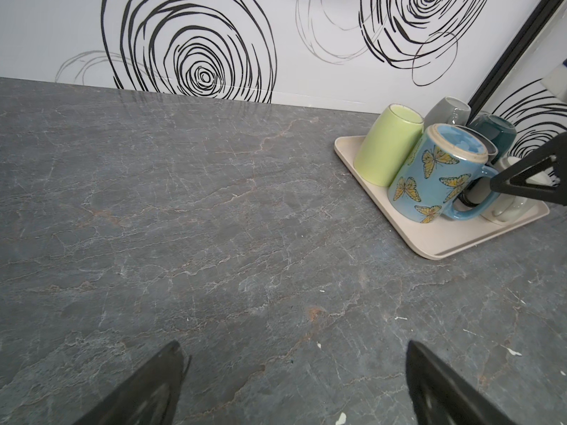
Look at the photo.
The camera sees the bare grey stone-patterned table at (178, 220) at a depth of 28.9 cm.
The camera is separated from the lime-green mug at (385, 147) by 36.9 cm.
Between pixel (135, 83) and pixel (423, 338), the one closer to the camera is pixel (423, 338).
Between pixel (471, 363) and pixel (197, 106), the lens is nearest to pixel (471, 363).
